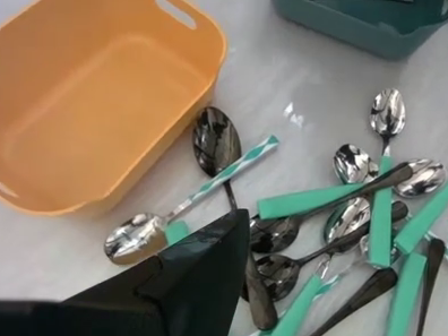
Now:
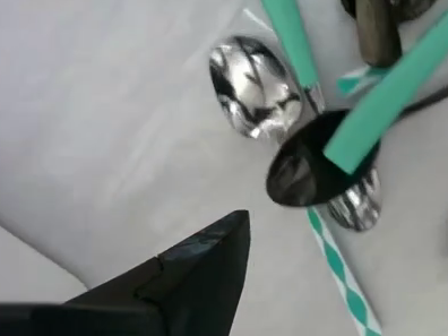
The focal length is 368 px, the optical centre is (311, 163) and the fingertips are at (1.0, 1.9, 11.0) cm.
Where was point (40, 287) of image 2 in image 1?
out of view
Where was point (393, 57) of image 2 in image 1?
[273, 322]
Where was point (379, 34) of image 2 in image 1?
[264, 307]
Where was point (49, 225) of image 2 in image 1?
out of view
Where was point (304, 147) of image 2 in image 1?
out of view
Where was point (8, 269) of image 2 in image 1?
out of view
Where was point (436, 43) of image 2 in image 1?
[296, 311]
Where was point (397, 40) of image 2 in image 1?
[275, 311]
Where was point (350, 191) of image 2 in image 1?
out of view
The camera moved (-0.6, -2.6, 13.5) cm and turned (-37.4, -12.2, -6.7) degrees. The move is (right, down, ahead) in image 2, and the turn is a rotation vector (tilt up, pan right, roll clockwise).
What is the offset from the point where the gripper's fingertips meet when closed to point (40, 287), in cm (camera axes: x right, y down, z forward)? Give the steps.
Match in image 1: out of view, so can't triangulate
Depth ≈ 21.0 cm
Right of the camera ≈ -15.7 cm
Down from the camera ≈ 7.2 cm
From the fingertips = (right, down, depth) - fingertips = (-15.7, 7.2, 21.0) - (1.0, 1.9, 11.0) = (-16.7, 5.3, 10.0) cm
Between the fingers? no
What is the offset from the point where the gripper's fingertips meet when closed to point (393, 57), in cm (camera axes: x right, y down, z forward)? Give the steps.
Match in image 1: (273, 322)
Lens distortion: small
Without the rotation = (273, 322) rotated by (37.4, 12.2, 6.7) degrees = (351, 70)
Disparity in x = 351 - 393 = -42 px
Pixels from centre = 351 - 311 = 40 px
Depth = (focal length * move right - pixels from centre * move ahead) / disparity = (368 * (-0.6) - 40 * 13.5) / (-42) = (-220.8 - 540) / (-42) = -760.8 / (-42) = 18.1 cm
Right of the camera = (x - centre x) * depth / focal length = (393 - 311) * 18.1 / 368 = 4.0 cm
Down from the camera = (y - centre y) * depth / focal length = (57 - 163) * 18.1 / 368 = -5.2 cm
From the fingertips = (right, down, depth) - fingertips = (4.0, -5.2, 18.1) - (1.0, 1.9, 11.0) = (3.0, -7.1, 7.1) cm
Between the fingers? no
